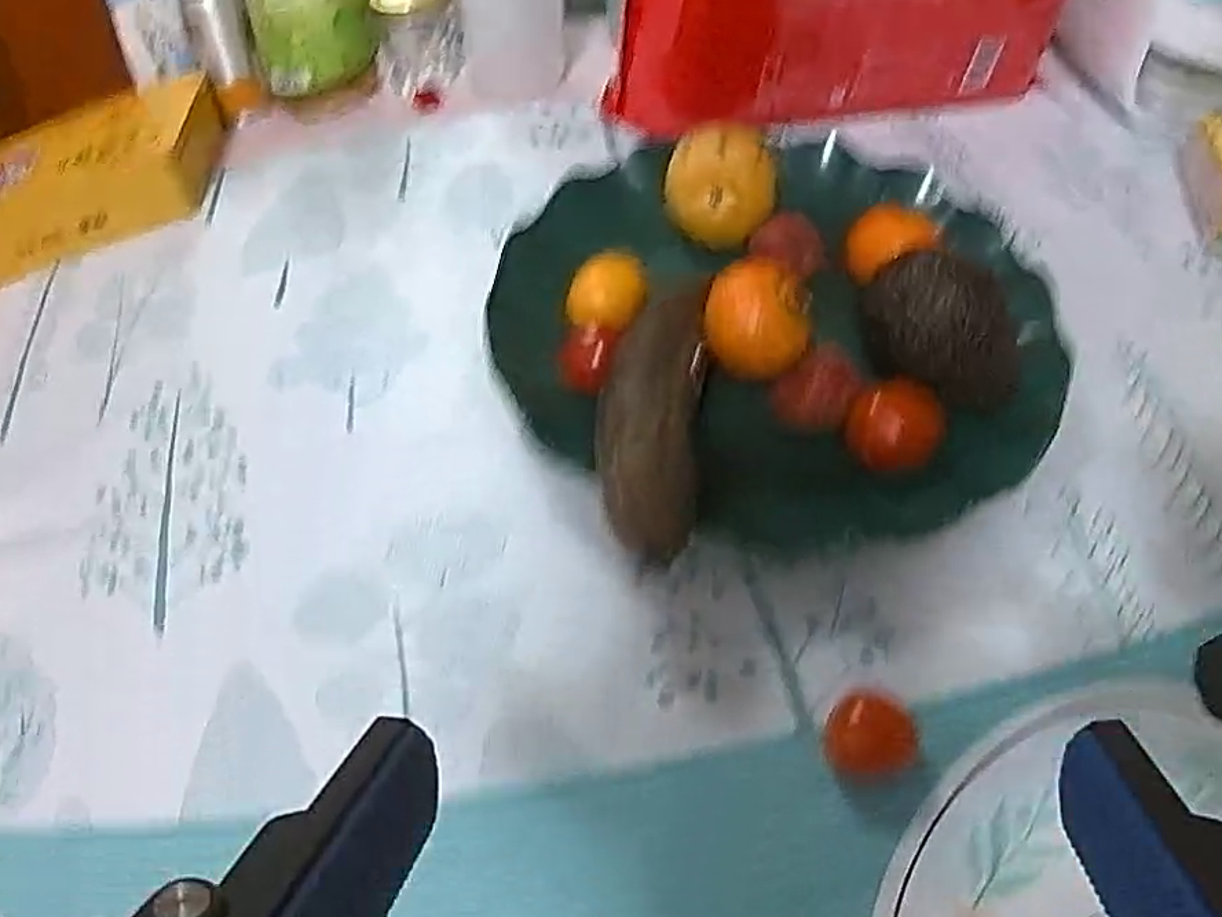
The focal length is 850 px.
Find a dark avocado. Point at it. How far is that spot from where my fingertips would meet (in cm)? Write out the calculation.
Where the fingertips would meet: at (737, 721), depth ≈ 13.1 cm
Dark avocado: at (944, 327), depth ≈ 29.6 cm
Forward = object depth - fingertip depth = 29.6 - 13.1 = 16.5 cm
Right of the fingertips ≈ 7.5 cm
Down from the fingertips ≈ -9.8 cm
Straight-line distance = √(forward² + right² + down²) = √(16.5² + 7.5² + (-9.8)²) = 20.6 cm
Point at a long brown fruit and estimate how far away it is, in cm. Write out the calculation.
Pixel: (650, 427)
Opposite edges: (597, 418), (695, 425)
Size in pixels = √((695 - 597)² + (425 - 418)²) = 98 px
Physical size ≈ 3.1 cm
Depth = focal length · physical size / size in pixels = 850 · 3.1 / 98 = 26.9 cm
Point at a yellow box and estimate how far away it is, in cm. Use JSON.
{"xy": [83, 196], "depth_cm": 34.3}
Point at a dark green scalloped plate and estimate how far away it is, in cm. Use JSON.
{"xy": [538, 285], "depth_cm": 33.8}
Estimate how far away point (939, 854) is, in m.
0.242
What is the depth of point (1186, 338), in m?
0.382
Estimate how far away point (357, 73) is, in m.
0.433
